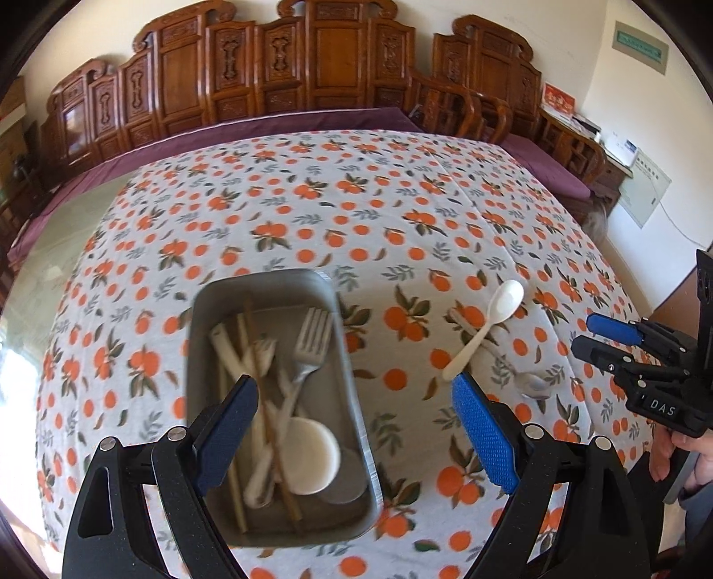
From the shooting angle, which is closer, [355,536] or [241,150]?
[355,536]

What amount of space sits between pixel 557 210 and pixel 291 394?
24.25 inches

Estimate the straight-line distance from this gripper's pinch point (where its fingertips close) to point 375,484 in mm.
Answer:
76

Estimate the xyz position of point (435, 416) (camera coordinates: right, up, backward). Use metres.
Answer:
(0.069, -0.098, -0.217)

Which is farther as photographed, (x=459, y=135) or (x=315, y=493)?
(x=459, y=135)

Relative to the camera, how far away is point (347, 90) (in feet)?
3.07

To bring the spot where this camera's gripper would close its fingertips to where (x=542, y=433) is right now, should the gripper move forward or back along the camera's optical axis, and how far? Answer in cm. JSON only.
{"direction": "back", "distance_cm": 6.2}

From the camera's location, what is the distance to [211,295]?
0.717 feet

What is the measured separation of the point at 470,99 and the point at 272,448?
910 millimetres

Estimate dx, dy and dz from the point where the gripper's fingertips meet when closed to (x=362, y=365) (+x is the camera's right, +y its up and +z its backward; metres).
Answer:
(0.006, -0.021, -0.110)

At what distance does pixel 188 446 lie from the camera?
6.6cm

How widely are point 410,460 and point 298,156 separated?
1.674 ft

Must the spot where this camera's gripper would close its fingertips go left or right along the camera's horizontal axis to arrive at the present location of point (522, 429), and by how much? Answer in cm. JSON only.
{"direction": "right", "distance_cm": 5.7}

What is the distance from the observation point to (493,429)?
0.256ft

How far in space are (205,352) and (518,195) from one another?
58.7 centimetres

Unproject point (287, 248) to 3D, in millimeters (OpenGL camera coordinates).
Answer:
(-82, 65, -316)

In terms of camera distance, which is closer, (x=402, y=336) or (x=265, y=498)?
(x=265, y=498)

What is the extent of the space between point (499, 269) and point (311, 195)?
287 millimetres

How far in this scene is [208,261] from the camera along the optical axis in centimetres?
29.8

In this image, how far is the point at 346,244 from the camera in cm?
32.5

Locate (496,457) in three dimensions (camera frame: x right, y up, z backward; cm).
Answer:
(4.7, -5.1, -7.2)

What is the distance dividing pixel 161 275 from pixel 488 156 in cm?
72.8

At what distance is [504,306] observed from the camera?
0.28m

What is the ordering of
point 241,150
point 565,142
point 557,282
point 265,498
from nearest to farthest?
point 265,498
point 557,282
point 241,150
point 565,142

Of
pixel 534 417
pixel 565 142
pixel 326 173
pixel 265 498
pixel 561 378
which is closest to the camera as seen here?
pixel 265 498

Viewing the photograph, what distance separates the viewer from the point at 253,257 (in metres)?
0.30

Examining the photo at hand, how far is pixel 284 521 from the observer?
156mm
